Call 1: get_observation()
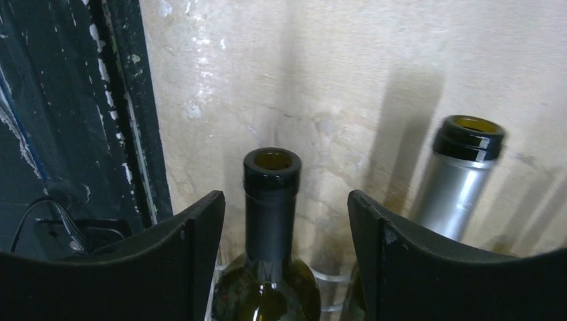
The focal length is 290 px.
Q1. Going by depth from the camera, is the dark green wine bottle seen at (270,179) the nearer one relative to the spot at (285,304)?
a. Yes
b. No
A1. a

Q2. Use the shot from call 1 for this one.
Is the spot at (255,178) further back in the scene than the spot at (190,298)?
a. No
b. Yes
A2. b

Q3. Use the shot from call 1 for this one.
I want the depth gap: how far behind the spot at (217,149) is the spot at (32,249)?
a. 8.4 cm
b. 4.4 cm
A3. b

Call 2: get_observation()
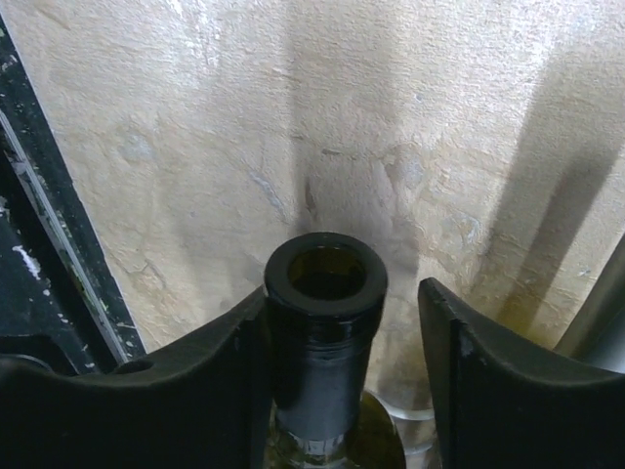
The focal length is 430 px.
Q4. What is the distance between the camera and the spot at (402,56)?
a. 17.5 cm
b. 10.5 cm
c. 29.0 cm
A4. b

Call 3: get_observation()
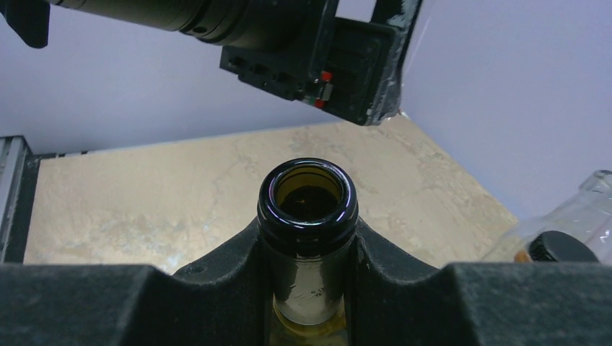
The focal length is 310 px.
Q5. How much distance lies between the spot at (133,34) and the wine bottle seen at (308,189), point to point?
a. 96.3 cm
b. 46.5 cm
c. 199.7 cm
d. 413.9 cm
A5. b

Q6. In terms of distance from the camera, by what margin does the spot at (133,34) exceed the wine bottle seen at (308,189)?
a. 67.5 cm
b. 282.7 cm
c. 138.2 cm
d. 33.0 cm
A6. d

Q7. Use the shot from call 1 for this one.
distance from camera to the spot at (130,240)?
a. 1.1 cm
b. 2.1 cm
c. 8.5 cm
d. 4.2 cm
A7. c

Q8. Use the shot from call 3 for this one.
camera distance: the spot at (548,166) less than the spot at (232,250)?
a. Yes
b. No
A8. b

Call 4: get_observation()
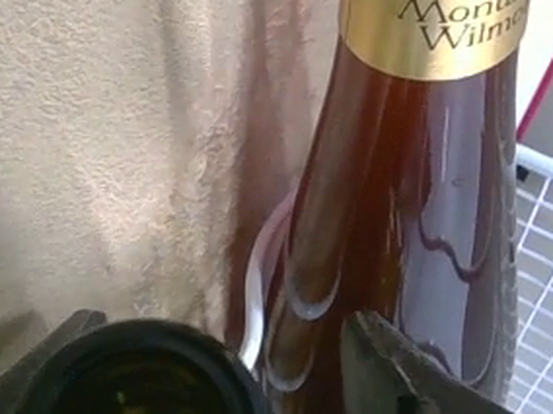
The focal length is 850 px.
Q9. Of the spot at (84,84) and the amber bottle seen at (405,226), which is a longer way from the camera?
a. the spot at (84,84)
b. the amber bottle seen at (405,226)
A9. b

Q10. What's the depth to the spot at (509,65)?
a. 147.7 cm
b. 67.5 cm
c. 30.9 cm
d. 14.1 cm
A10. d

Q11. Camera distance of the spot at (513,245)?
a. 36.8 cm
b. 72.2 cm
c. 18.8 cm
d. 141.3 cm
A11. c

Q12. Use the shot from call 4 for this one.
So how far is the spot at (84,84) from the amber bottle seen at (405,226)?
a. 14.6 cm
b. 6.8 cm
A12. b

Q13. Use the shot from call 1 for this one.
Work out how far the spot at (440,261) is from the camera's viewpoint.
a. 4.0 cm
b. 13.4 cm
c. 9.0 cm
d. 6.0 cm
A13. d

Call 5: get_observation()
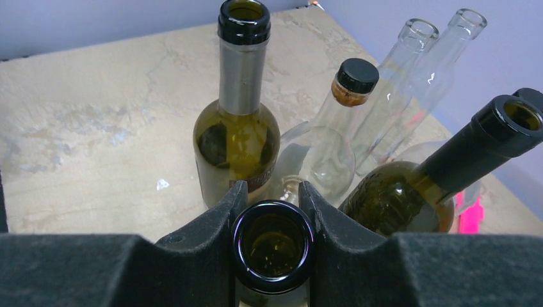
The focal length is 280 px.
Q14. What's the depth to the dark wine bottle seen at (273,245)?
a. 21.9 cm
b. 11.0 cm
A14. b

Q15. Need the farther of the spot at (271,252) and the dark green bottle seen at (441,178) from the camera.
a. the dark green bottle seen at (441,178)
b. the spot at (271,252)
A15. a

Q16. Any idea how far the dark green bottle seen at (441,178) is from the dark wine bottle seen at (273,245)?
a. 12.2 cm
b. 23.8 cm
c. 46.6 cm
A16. a

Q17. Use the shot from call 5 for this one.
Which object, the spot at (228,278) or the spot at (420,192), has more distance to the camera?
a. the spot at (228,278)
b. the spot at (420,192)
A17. b

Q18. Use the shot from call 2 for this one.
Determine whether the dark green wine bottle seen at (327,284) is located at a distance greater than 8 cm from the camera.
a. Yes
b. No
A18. a

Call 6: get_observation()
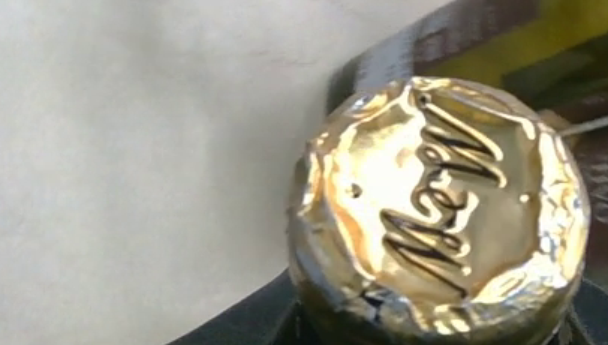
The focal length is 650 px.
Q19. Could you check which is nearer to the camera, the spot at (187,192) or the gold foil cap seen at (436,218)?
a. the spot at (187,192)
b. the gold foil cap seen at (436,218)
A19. b

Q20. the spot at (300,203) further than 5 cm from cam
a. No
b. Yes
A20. b

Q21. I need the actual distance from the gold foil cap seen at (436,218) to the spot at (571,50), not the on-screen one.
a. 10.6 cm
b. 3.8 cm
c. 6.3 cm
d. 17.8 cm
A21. d

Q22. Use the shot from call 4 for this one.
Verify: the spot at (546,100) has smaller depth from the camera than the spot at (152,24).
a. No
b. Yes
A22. a

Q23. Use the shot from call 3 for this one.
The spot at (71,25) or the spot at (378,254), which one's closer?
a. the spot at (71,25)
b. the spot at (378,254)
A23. b

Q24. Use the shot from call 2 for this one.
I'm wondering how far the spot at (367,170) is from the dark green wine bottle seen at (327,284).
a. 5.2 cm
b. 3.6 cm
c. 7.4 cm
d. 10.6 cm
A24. b

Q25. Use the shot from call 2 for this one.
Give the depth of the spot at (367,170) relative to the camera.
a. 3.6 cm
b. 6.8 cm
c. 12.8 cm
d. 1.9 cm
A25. c

